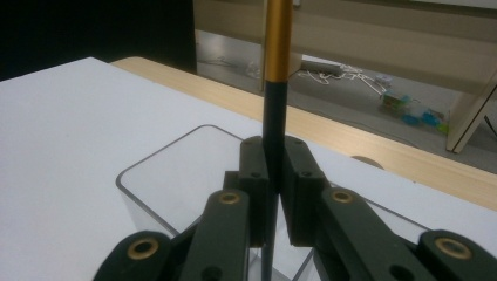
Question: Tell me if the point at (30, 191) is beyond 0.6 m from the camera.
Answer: No

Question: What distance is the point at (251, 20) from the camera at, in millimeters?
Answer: About 1485 mm

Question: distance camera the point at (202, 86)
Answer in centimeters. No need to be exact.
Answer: About 45 cm

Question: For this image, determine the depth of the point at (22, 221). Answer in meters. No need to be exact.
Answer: About 0.21 m

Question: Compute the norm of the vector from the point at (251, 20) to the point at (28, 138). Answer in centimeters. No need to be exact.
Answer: About 141 cm

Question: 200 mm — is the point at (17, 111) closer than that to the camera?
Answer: No

